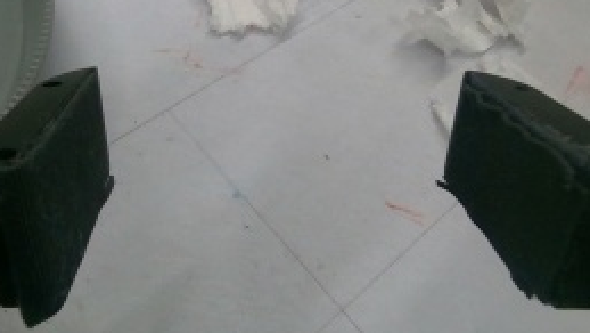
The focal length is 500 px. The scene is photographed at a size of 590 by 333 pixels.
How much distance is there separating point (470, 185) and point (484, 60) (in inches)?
5.03

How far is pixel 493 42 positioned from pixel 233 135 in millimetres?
123

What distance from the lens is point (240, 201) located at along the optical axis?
167mm

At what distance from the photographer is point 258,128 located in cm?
18.2

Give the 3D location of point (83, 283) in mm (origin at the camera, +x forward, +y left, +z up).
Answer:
(145, 64, -36)

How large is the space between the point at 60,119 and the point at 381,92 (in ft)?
0.459

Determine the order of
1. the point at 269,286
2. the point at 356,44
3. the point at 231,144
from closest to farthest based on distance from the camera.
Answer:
the point at 269,286
the point at 231,144
the point at 356,44

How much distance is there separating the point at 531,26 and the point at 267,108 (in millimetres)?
131

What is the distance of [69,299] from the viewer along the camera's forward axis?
5.61 inches

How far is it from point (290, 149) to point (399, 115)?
4.7cm

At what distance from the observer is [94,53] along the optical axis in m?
0.186

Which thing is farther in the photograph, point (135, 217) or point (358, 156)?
point (358, 156)

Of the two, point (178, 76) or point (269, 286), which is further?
point (178, 76)

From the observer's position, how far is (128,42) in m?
0.192

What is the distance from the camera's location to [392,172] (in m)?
0.182

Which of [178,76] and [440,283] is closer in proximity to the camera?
[440,283]

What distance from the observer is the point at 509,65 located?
0.216 m

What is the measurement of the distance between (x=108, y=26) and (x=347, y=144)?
4.23 inches

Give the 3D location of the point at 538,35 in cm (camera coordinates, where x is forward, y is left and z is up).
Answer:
(22.8, -10.7, 5.8)

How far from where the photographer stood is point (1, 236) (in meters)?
0.072

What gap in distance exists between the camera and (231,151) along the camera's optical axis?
176mm

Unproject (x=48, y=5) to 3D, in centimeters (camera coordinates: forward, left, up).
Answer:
(15.9, 8.4, 5.5)

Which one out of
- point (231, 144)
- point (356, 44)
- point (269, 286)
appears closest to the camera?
point (269, 286)
